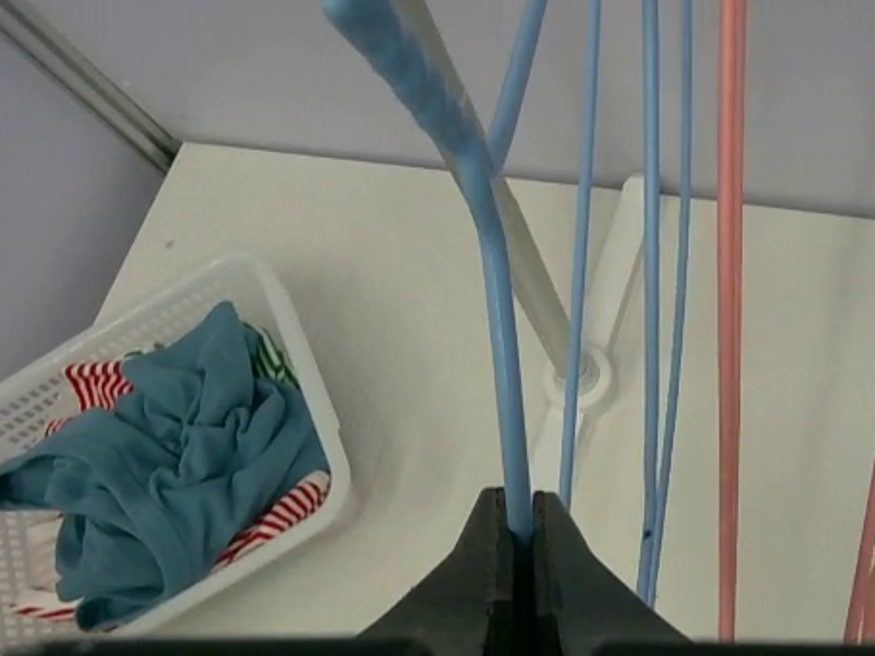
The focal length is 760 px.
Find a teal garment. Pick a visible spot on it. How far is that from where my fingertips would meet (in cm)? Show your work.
Where the fingertips would meet: at (523, 504), depth ≈ 14.9 cm
Teal garment: at (154, 479), depth ≈ 54.1 cm
Forward = object depth - fingertip depth = 54.1 - 14.9 = 39.2 cm
Right of the fingertips ≈ -27.1 cm
Down from the fingertips ≈ 3.4 cm
Straight-line distance = √(forward² + right² + down²) = √(39.2² + (-27.1)² + 3.4²) = 47.8 cm
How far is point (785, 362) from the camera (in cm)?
57.3
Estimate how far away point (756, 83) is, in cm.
50.2
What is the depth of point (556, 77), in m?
0.556
